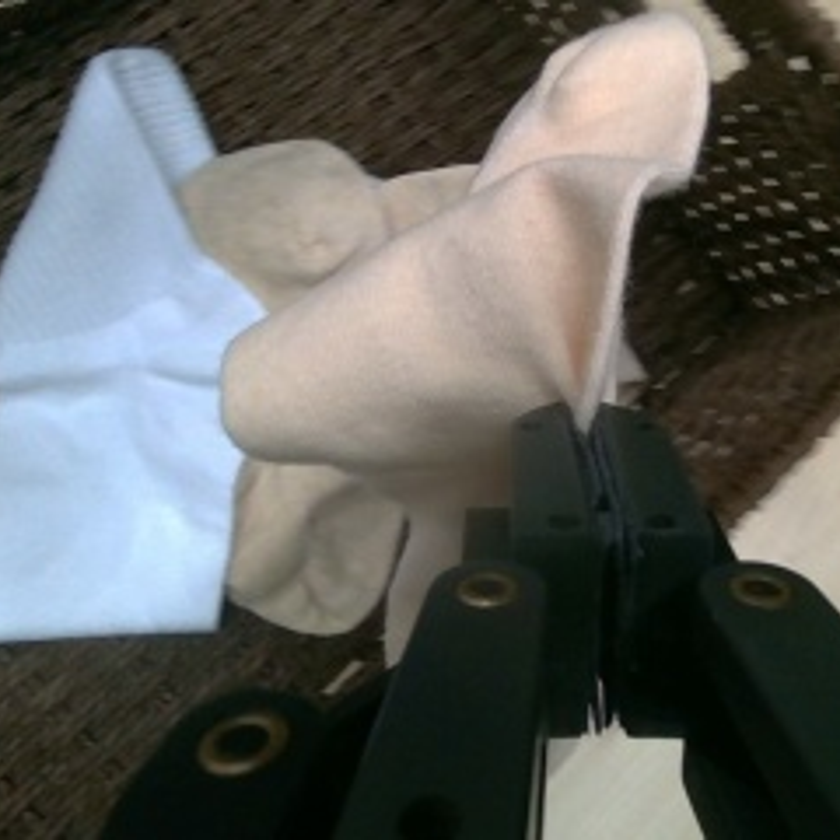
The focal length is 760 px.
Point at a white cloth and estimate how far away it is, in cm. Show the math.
Position in the image: (78, 544)
Endpoints: (44, 639), (128, 50)
Span in pixels = sqrt((128 - 44)**2 + (639 - 50)**2) = 595 px
True span ~ 18.4 cm
Distance from the camera = focal length * true span / span in pixels = 760 * 18.4 / 595 = 23.5 cm
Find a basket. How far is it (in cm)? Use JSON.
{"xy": [803, 260], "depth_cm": 27.6}
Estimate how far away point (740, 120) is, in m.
0.254
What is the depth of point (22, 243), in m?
0.226
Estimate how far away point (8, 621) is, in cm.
22.7
